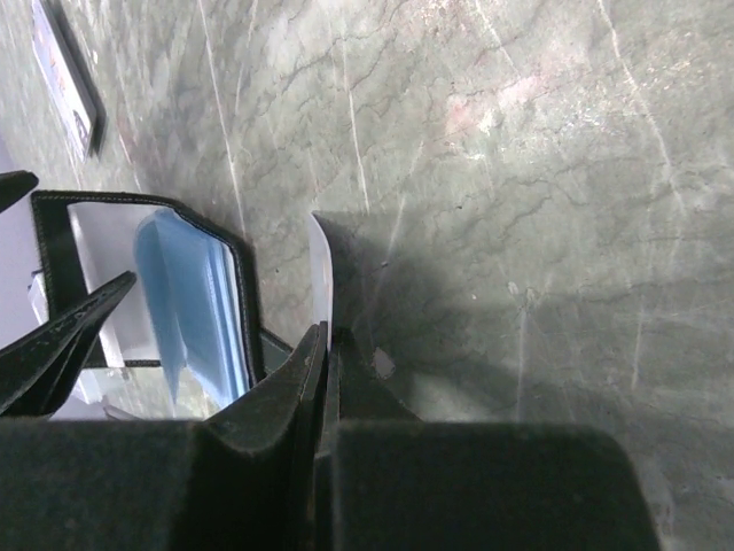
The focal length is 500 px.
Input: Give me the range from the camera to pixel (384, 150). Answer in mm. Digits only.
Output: 127
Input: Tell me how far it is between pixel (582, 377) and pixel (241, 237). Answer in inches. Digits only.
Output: 5.6
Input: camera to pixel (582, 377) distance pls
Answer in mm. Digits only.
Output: 105
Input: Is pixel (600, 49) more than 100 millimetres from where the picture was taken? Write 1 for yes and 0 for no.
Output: 0
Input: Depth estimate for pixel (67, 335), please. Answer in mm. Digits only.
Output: 220
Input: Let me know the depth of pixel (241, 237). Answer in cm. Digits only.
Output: 20.3
